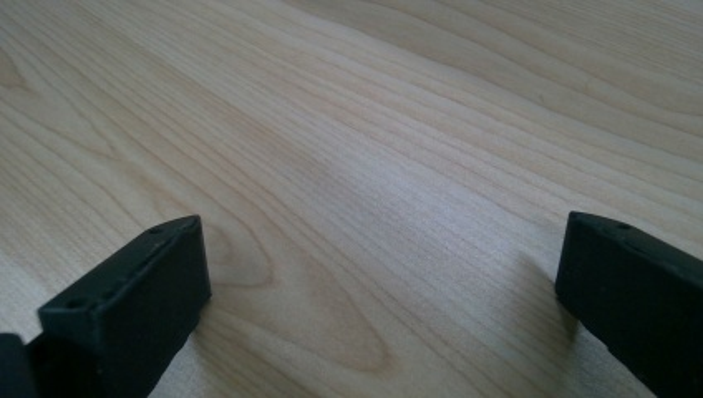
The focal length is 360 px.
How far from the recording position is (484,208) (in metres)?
0.107

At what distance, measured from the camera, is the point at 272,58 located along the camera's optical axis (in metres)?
0.135

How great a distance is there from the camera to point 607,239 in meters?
0.069

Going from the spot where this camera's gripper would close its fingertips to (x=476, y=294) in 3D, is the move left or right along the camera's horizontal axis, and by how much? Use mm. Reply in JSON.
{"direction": "right", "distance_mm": 25}

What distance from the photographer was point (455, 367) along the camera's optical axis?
0.087 metres

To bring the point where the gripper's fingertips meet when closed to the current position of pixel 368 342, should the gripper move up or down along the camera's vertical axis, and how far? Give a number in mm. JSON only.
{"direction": "down", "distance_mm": 29}

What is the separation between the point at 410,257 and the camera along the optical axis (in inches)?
3.94

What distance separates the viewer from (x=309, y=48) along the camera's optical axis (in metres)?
0.138

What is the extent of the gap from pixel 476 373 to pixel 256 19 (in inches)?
5.79

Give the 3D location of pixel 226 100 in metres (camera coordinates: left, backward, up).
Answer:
(0.044, -0.126, 0.034)

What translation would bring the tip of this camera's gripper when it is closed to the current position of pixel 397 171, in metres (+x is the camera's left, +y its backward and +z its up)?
(-0.006, -0.001, 0.015)

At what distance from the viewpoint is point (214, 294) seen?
0.095 m

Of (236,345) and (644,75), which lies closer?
(236,345)

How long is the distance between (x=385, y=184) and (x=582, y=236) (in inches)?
2.10

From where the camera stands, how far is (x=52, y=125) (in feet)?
0.394

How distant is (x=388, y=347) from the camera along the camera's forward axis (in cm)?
8.9

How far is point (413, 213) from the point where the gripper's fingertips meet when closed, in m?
0.012

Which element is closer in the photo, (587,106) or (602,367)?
(602,367)

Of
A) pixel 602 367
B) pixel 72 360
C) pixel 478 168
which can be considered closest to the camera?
pixel 72 360

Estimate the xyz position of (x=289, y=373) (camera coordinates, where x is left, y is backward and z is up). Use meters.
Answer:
(0.015, -0.087, -0.042)

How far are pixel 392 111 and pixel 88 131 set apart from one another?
0.102 meters

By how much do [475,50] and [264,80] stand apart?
0.081 m

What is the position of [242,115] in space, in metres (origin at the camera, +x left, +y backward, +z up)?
(0.037, -0.123, 0.028)

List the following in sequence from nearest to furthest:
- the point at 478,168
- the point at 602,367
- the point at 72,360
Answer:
the point at 72,360, the point at 602,367, the point at 478,168

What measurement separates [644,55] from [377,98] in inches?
4.16

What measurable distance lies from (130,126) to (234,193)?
46 mm

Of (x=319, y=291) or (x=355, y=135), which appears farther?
(x=355, y=135)
